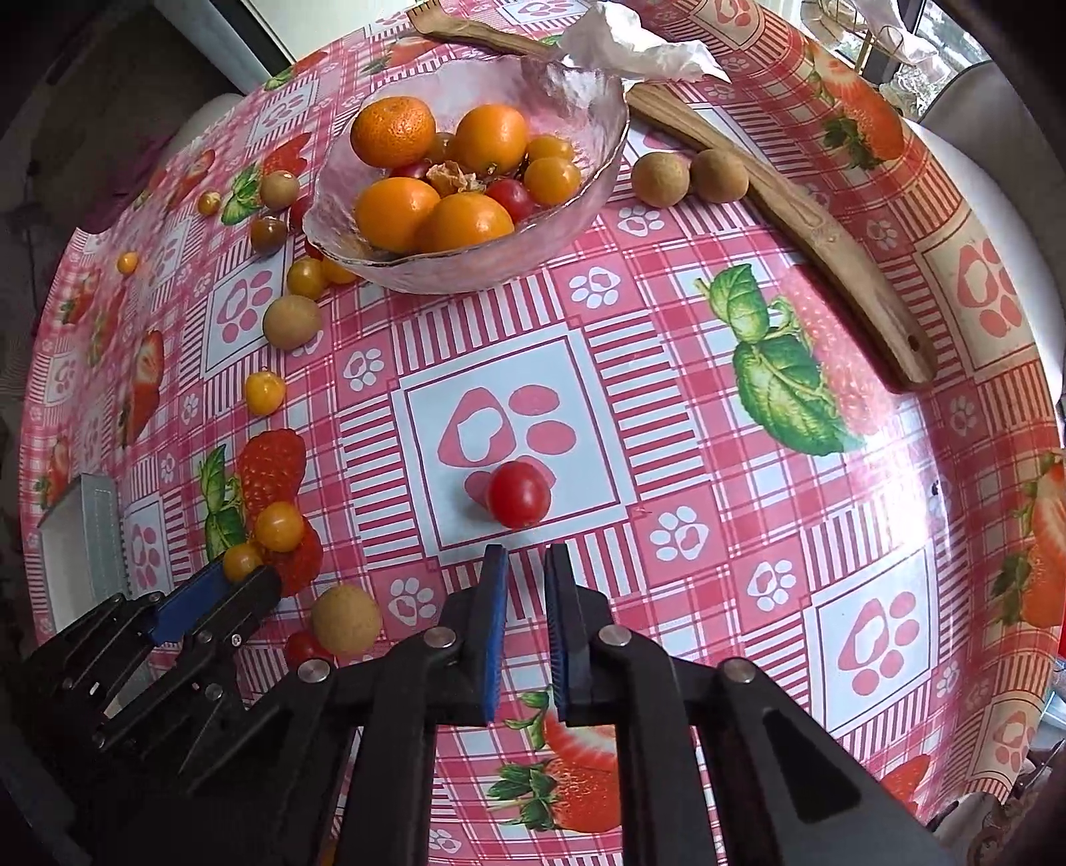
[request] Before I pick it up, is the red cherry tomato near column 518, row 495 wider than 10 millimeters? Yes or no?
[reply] Yes
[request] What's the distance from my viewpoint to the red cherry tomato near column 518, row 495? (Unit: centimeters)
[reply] 13 centimeters
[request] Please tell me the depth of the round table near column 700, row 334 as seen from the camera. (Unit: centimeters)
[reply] 14 centimeters
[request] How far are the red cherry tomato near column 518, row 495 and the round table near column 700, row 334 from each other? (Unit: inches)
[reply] 3 inches
